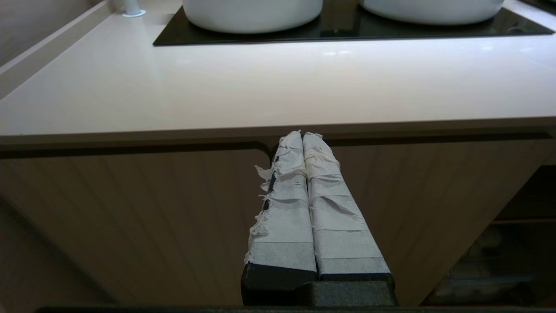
spatial distance pixel (110,43) to pixel (483,180) (metres): 0.725
pixel (110,43) or pixel (225,89) in front: pixel (225,89)
dist pixel (401,81) to pixel (225,89) (metres): 0.271
